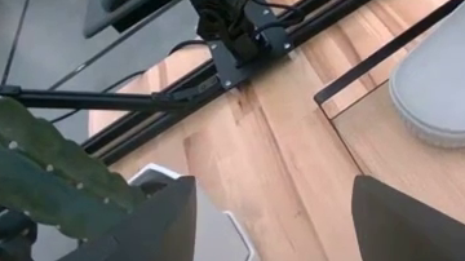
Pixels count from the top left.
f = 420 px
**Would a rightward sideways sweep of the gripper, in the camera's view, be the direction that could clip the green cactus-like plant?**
No

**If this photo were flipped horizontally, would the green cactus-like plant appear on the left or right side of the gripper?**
Right

